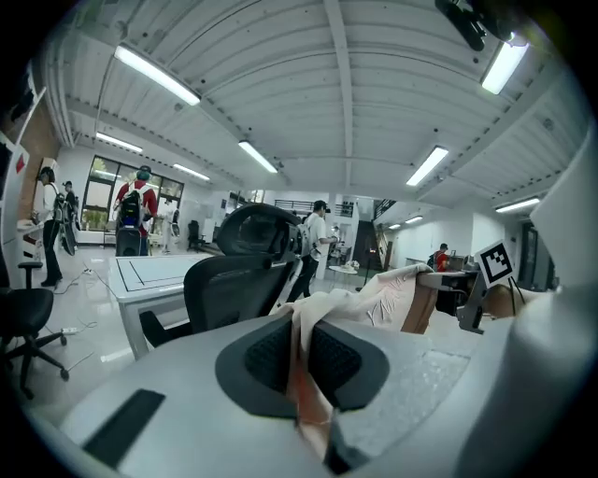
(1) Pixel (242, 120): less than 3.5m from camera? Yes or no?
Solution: yes
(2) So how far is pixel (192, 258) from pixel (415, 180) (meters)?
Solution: 3.54
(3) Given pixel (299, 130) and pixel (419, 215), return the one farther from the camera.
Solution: pixel (419, 215)
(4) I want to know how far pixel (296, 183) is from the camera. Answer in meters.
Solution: 4.41
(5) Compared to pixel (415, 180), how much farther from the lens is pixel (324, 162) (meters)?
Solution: 0.86
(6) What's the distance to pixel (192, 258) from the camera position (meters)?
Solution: 1.00
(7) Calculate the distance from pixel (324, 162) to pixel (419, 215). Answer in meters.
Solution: 4.20
